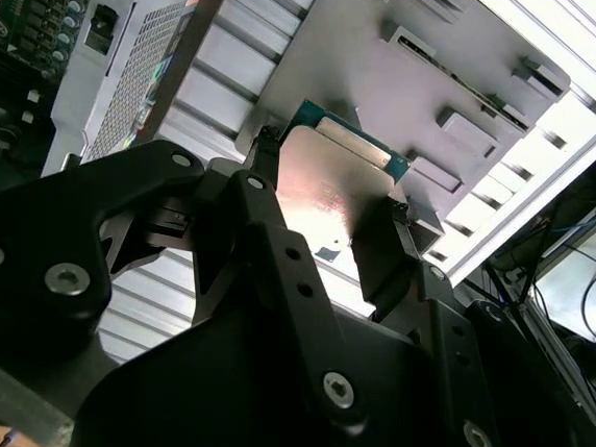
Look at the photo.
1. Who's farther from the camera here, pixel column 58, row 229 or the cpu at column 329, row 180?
the cpu at column 329, row 180
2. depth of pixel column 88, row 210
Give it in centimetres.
7.8 centimetres
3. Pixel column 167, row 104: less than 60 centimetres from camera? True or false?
true
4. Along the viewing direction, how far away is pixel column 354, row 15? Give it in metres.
0.318 metres
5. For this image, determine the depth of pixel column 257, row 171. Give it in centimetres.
11.9 centimetres
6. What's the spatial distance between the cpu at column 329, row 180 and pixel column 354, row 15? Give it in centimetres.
23.0 centimetres
